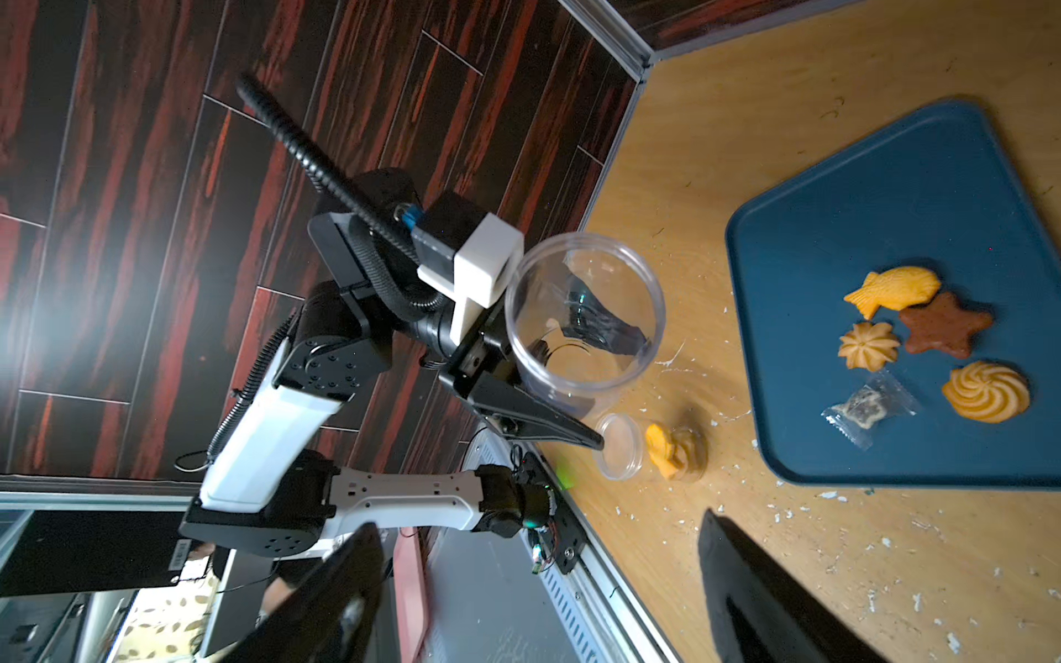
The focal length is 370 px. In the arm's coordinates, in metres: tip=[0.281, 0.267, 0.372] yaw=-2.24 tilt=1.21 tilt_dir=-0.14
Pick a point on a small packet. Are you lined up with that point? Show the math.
Small packet: pixel (882, 399)
Going straight down, the gripper lands at: (913, 540)
Gap right in the image ≈ 0.017 m, after correcting for the viewing angle (in raw pixels, the point is left of the landing spot)
Gap up in the image ≈ 0.099 m
Image right, in the arm's axes = (cos(yaw), sin(yaw)) = (cos(-2.24), sin(-2.24)) = (-0.620, -0.784)
Image up, in the arm's axes = (-sin(yaw), cos(yaw)) = (0.784, -0.620)
Move = gap right × image right + gap up × image up = 0.017 × (-0.620, -0.784) + 0.099 × (0.784, -0.620) = (0.067, -0.075) m
New position = tip + move = (0.281, 0.267) + (0.067, -0.075) = (0.348, 0.192) m
Distance to move = √(0.067² + (-0.075)²) = 0.101 m
Lined up (within 0.02 m)? 0.101 ≥ 0.02, so no
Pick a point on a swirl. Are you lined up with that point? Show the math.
Swirl: pixel (974, 399)
Going straight down, the gripper lands at: (913, 540)
Gap right in the image ≈ 0.067 m
Gap up in the image ≈ 0.088 m
Image right, in the arm's axes = (cos(yaw), sin(yaw)) = (cos(-2.24), sin(-2.24)) = (-0.620, -0.784)
Image up, in the arm's axes = (-sin(yaw), cos(yaw)) = (0.784, -0.620)
Move = gap right × image right + gap up × image up = 0.067 × (-0.620, -0.784) + 0.088 × (0.784, -0.620) = (0.027, -0.107) m
New position = tip + move = (0.281, 0.267) + (0.027, -0.107) = (0.308, 0.160) m
Distance to move = √(0.027² + (-0.107)²) = 0.110 m
Lined up (within 0.02 m)? 0.110 ≥ 0.02, so no
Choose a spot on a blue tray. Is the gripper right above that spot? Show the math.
Blue tray: pixel (919, 196)
Going straight down, the gripper lands at: (913, 540)
Gap right in the image ≈ 0.095 m
Gap up in the image ≈ 0.257 m
Image right, in the arm's axes = (cos(yaw), sin(yaw)) = (cos(-2.24), sin(-2.24)) = (-0.620, -0.784)
Image up, in the arm's axes = (-sin(yaw), cos(yaw)) = (0.784, -0.620)
Move = gap right × image right + gap up × image up = 0.095 × (-0.620, -0.784) + 0.257 × (0.784, -0.620) = (0.143, -0.234) m
New position = tip + move = (0.281, 0.267) + (0.143, -0.234) = (0.424, 0.033) m
Distance to move = √(0.143² + (-0.234)²) = 0.274 m
Lined up (within 0.02 m)? 0.274 ≥ 0.02, so no
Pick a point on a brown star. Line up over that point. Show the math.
Brown star: pixel (941, 323)
Going straight down, the gripper lands at: (913, 540)
Gap right in the image ≈ 0.070 m
Gap up in the image ≈ 0.143 m
Image right, in the arm's axes = (cos(yaw), sin(yaw)) = (cos(-2.24), sin(-2.24)) = (-0.620, -0.784)
Image up, in the arm's axes = (-sin(yaw), cos(yaw)) = (0.784, -0.620)
Move = gap right × image right + gap up × image up = 0.070 × (-0.620, -0.784) + 0.143 × (0.784, -0.620) = (0.069, -0.144) m
New position = tip + move = (0.281, 0.267) + (0.069, -0.144) = (0.350, 0.123) m
Distance to move = √(0.069² + (-0.144)²) = 0.160 m
Lined up already (within 0.02 m)? 0.160 ≥ 0.02, so no
